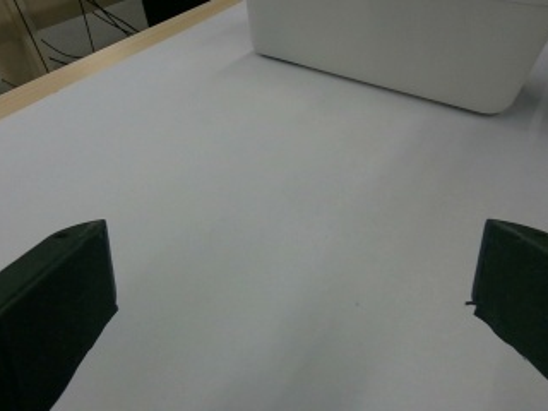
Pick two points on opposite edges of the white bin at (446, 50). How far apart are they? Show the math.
Actual span ≈ 24.4 cm
Edges: (268, 56), (536, 56)
Span in the image = 536 − 268 = 268 px
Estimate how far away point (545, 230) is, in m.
0.233
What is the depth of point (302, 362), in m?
0.181
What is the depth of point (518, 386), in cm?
17.0
